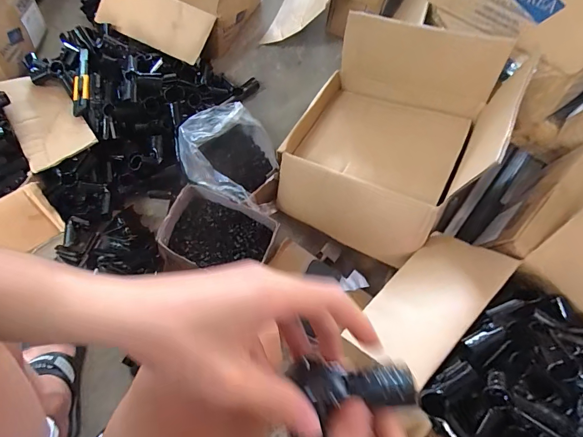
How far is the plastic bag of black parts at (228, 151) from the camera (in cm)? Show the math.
Edge pixels: (237, 101), (237, 203)
Actual span ≈ 22.3 cm
Span in pixels = 203 − 101 = 102 px
Focal length ≈ 360 px
Depth = focal length × actual span ÷ span in pixels = 360 × 22.3 ÷ 102 = 78.7 cm
